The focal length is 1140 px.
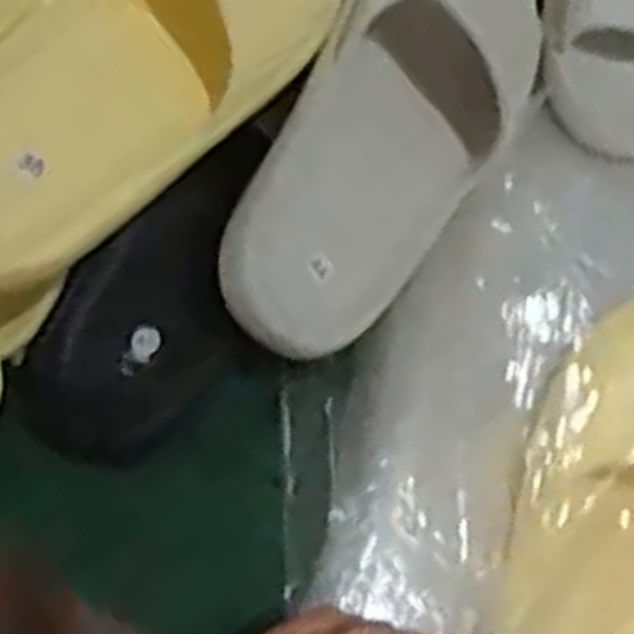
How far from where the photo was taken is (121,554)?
21.64 inches

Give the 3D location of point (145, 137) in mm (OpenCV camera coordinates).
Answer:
(-73, -76, 478)

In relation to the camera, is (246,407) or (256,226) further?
(246,407)

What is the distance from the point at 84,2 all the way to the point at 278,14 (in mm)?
86

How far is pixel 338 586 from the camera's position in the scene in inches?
18.89

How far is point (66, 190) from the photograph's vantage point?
46.6 centimetres

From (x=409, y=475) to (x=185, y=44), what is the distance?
0.682 ft

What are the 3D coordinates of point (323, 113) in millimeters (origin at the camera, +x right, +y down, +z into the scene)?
(3, -93, 519)

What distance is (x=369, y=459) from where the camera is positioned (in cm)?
50.3

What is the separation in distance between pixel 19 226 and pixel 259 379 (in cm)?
14.9

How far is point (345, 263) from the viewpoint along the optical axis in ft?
1.69

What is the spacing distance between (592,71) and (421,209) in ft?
0.41

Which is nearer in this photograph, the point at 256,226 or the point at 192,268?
the point at 256,226

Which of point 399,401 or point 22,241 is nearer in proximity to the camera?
point 22,241

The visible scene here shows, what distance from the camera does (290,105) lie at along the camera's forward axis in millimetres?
530

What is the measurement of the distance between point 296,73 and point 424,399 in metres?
0.16

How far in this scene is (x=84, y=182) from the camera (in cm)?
47.0

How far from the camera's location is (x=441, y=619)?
1.545ft

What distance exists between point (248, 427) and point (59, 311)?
0.11 m

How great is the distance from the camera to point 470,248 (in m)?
0.53

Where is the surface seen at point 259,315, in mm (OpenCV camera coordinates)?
(-25, -1, 495)
